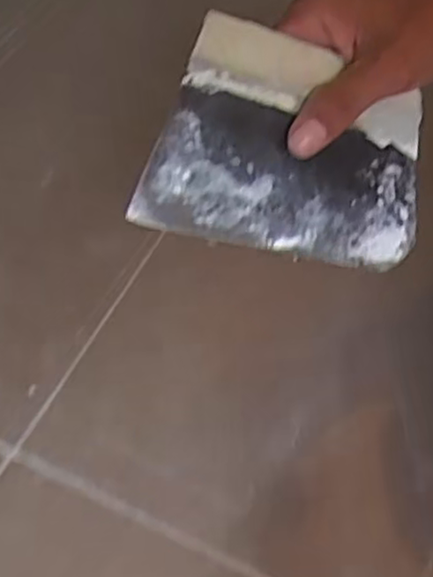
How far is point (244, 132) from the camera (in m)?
0.328
